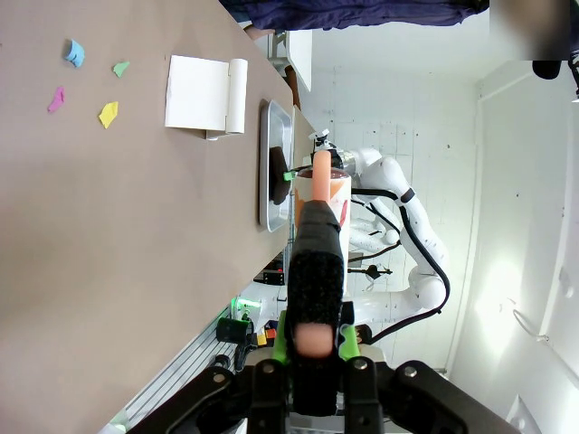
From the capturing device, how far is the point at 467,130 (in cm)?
352.2

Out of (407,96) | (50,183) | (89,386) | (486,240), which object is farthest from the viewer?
(407,96)

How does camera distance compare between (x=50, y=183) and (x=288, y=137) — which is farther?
(x=288, y=137)

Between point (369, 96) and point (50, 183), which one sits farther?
point (369, 96)

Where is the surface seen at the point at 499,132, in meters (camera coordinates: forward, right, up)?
(2.902, 2.229, 0.951)

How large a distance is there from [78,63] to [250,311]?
99.0cm

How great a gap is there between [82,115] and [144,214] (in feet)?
0.498

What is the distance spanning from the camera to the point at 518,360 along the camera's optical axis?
2130 mm

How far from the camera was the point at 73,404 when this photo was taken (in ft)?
0.782

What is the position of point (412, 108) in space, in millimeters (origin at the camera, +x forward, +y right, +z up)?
(3657, 1502, 1391)

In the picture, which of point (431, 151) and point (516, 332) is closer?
point (516, 332)

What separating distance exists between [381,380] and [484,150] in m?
4.064

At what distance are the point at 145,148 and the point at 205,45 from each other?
0.239 metres

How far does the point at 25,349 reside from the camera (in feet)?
0.635

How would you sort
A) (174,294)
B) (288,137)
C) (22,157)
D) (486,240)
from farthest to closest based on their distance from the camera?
1. (486,240)
2. (288,137)
3. (174,294)
4. (22,157)

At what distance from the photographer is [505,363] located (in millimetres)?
2347

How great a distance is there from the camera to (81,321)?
0.879 feet

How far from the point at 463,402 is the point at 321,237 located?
6.6 cm

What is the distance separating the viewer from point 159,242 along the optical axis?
412 mm

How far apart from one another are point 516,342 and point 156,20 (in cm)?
315.0

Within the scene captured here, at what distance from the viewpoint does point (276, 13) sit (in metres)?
0.646

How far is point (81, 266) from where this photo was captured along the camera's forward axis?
0.888 ft

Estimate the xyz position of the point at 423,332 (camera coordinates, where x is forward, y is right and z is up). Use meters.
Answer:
(3.952, 1.779, -1.468)
